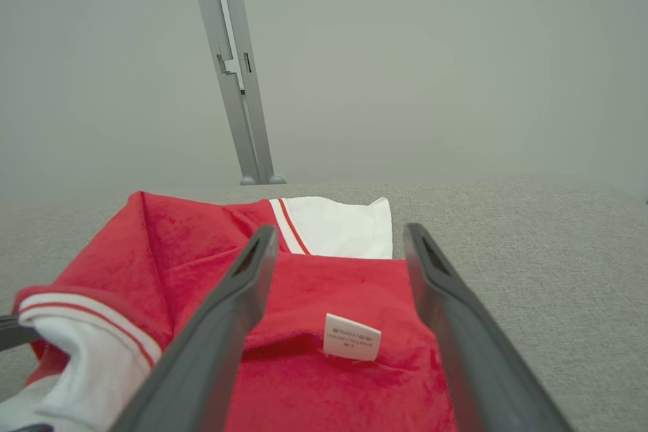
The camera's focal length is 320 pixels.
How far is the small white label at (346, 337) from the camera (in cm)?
15.1
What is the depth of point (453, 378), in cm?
6.8
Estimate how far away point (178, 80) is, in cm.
65.5
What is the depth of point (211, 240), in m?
0.24
